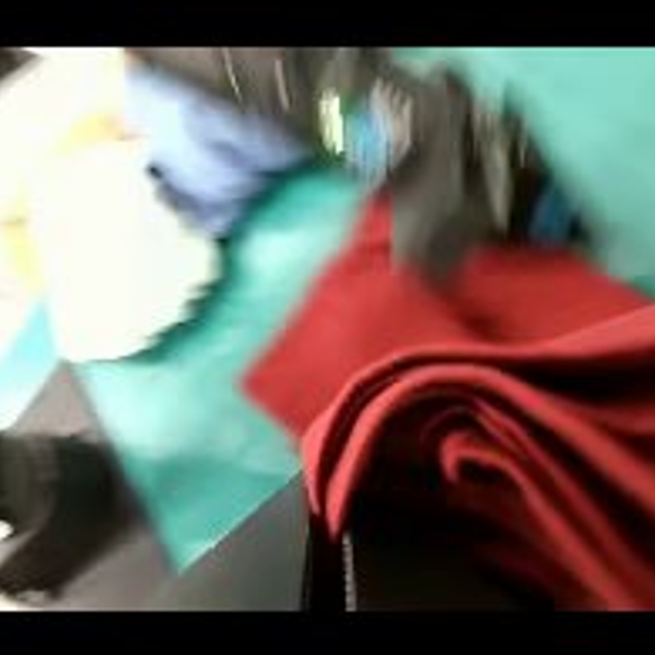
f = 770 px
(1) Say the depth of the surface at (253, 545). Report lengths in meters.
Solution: 0.123 m
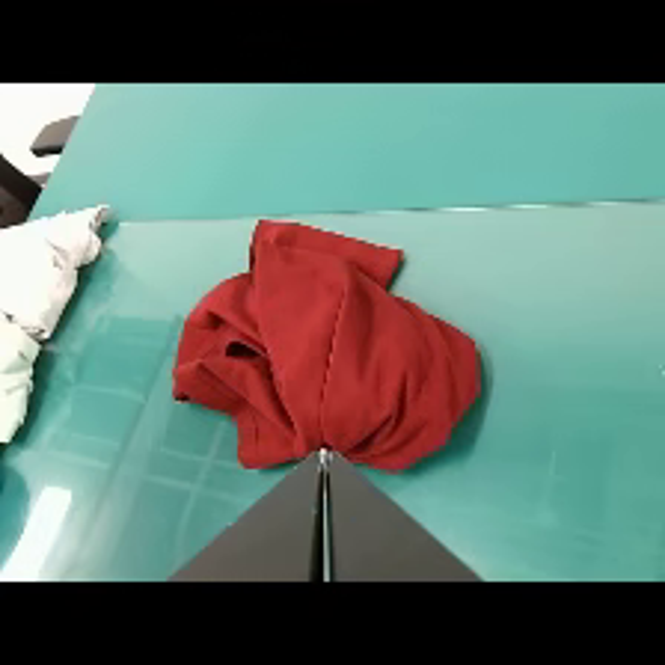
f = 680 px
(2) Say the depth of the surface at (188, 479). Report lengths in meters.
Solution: 0.665 m
